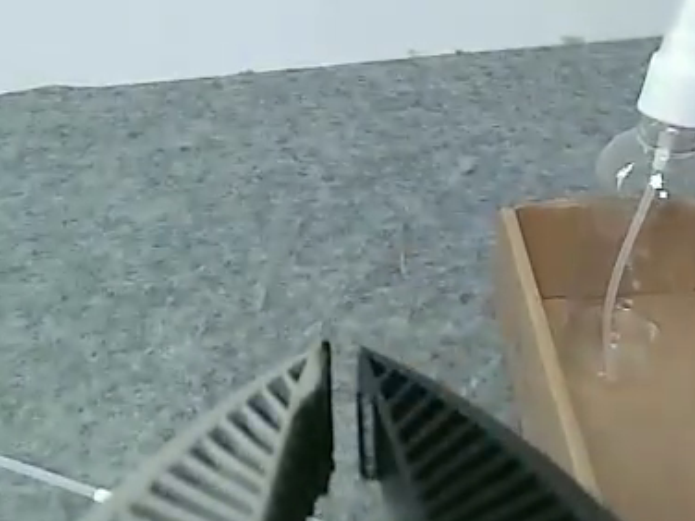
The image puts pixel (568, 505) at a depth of 9.0 cm.
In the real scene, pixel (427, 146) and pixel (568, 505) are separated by 28.4 cm, point to point.
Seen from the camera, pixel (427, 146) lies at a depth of 36.3 cm.
